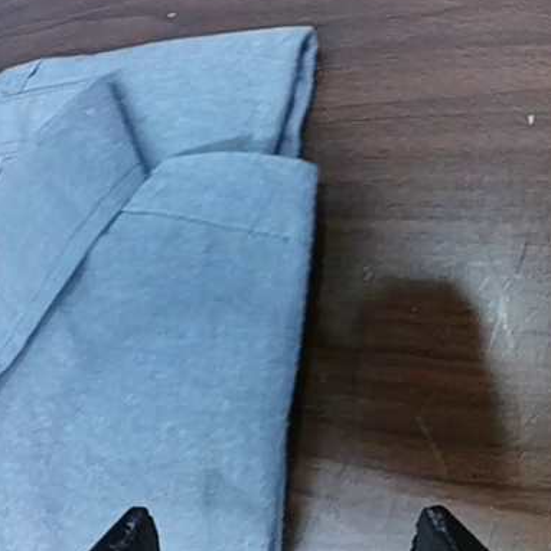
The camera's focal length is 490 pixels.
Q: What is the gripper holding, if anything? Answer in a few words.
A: Nothing
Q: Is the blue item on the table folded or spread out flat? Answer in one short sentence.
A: The blue item is folded.
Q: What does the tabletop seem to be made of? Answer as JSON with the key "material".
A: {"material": "wood or wood-look laminate"}
Q: the cloth seen at [100, 307] relative to the jaws, all three axes please
A: 2.2 inches left, 0.8 inches up and 2.6 inches forward in the hand's frame.
